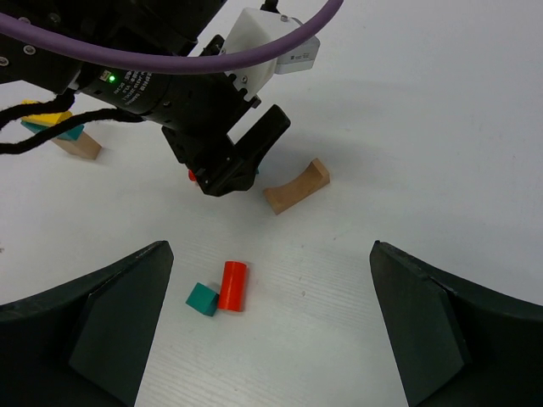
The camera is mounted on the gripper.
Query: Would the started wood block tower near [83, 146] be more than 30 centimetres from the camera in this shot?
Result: Yes
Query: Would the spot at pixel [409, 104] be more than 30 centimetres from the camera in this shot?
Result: Yes
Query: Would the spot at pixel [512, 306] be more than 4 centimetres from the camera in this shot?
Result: Yes
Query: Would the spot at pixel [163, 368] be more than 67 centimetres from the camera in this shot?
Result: No
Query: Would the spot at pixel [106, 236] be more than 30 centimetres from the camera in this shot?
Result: Yes
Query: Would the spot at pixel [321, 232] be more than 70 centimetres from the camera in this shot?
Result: No
